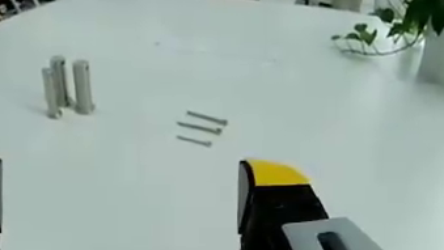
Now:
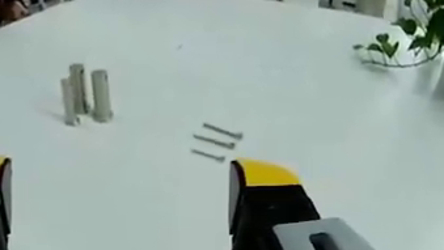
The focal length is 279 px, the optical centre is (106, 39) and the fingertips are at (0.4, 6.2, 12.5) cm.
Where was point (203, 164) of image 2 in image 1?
[190, 150]
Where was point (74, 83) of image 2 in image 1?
[55, 75]
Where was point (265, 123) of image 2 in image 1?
[248, 110]
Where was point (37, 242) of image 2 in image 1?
[29, 238]
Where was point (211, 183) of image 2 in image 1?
[197, 169]
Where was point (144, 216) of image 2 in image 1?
[134, 204]
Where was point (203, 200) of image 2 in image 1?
[193, 185]
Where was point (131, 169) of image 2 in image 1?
[117, 158]
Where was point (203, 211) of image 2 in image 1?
[194, 196]
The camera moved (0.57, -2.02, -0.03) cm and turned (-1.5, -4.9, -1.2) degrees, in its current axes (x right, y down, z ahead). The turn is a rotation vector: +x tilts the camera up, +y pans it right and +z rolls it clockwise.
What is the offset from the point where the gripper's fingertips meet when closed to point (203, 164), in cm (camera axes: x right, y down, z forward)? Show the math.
Same point in image 1: (190, 150)
Lens distortion: too large to triangulate
Estimated depth ≈ 25.6 cm
Right of the camera ≈ 10.1 cm
Down from the camera ≈ 12.9 cm
Offset = (right, down, depth) − fingertips = (10.1, 12.9, 25.6) − (0.4, 6.2, 12.5) = (9.7, 6.7, 13.1) cm
Between the fingers? no
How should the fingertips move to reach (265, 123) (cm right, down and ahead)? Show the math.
Same point in image 1: (248, 110)
Lens distortion: too large to triangulate
Estimated depth ≈ 30.1 cm
Right of the camera ≈ 20.1 cm
Down from the camera ≈ 10.6 cm
Offset = (right, down, depth) − fingertips = (20.1, 10.6, 30.1) − (0.4, 6.2, 12.5) = (19.7, 4.4, 17.6) cm
Between the fingers? no
